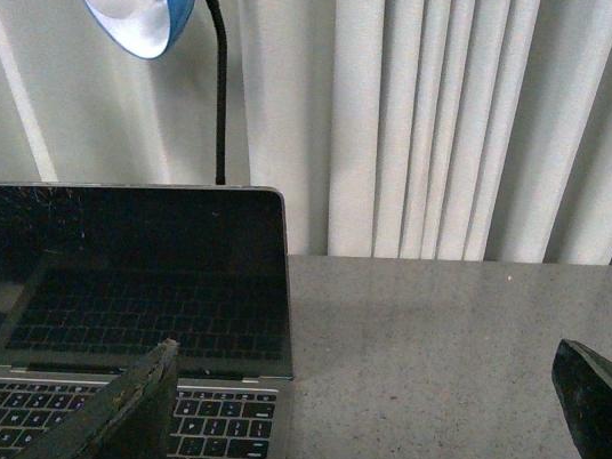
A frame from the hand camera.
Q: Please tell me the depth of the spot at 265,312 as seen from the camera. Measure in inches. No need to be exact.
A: ~14 inches.
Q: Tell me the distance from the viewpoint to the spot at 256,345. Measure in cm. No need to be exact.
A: ~39 centimeters.
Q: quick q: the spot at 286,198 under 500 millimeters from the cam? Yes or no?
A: No.
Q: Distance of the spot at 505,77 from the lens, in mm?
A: ~485 millimeters.
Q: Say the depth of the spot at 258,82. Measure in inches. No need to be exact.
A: ~20 inches.
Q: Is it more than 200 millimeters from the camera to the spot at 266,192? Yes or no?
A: Yes.
